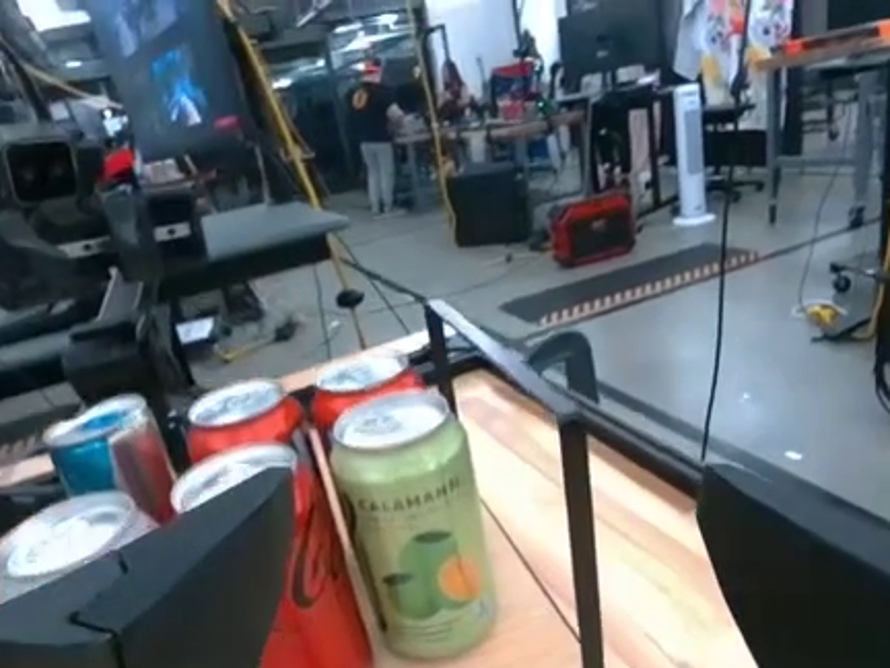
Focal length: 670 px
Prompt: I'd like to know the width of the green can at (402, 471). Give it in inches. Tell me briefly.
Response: About 2.3 in.

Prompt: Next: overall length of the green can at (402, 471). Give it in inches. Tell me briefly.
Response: Maybe 5.1 in.

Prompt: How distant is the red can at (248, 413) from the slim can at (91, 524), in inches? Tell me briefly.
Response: Straight line: 3.8 in.

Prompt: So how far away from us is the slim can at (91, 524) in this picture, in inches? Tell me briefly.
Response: Approximately 10.6 in.

